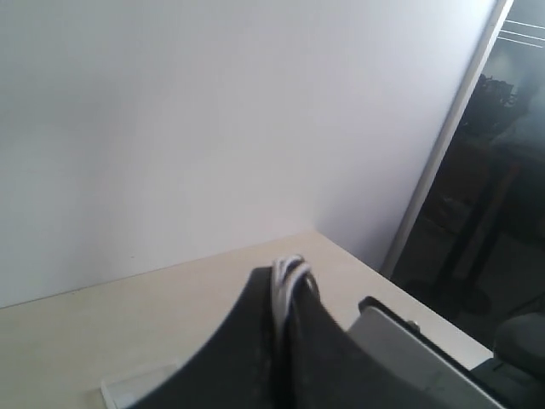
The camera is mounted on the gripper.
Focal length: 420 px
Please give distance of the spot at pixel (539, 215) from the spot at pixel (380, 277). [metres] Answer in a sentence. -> The real-world distance between the spot at pixel (539, 215) and the spot at pixel (380, 277) is approximately 1.86 metres.
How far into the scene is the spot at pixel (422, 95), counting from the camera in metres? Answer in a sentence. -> The distance from the camera to the spot at pixel (422, 95) comes out to 1.19 metres.
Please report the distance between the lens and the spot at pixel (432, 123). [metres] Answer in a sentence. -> The image puts the spot at pixel (432, 123) at a depth of 1.31 metres.
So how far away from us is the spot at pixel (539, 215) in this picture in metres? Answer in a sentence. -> The distance from the camera to the spot at pixel (539, 215) comes out to 2.40 metres.
